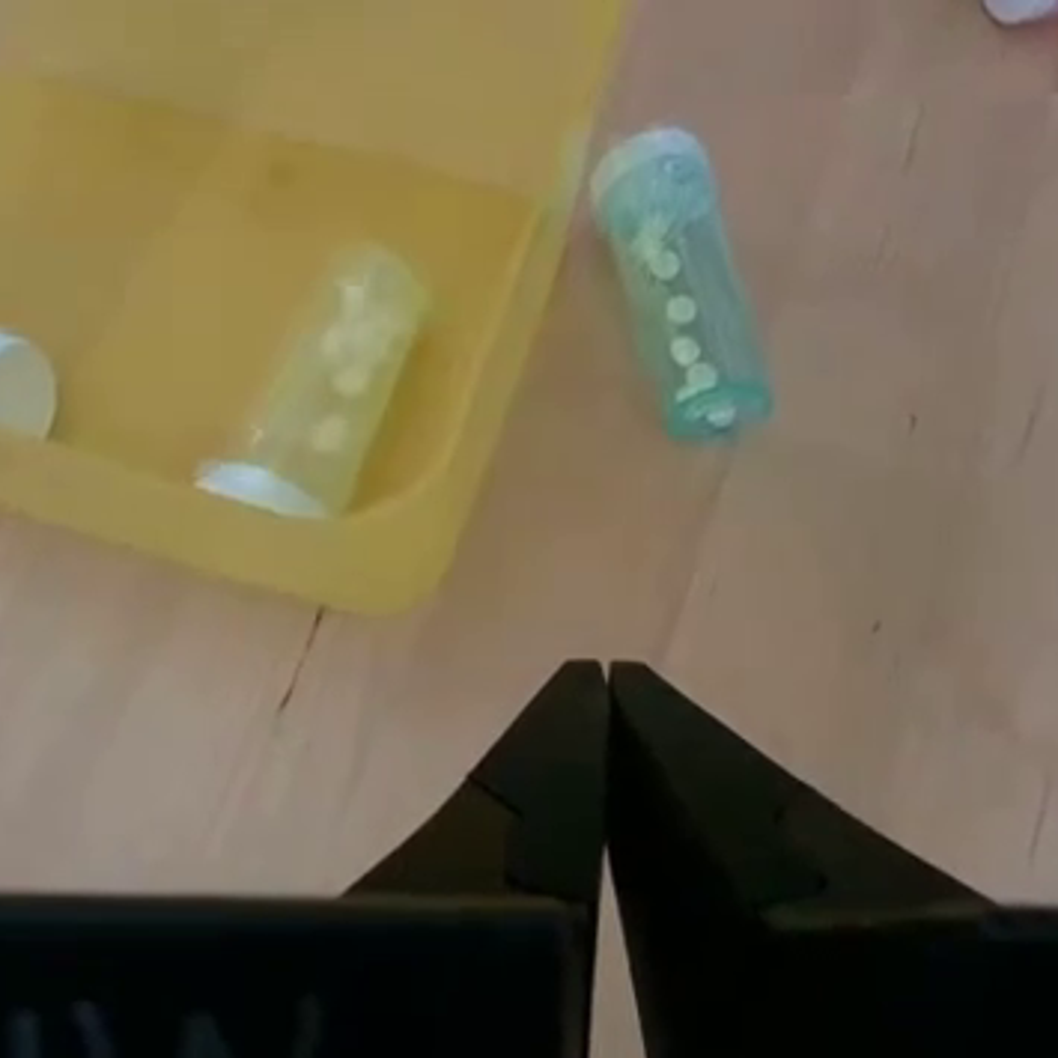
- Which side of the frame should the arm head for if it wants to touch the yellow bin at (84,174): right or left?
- left
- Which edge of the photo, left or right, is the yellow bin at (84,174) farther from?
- right
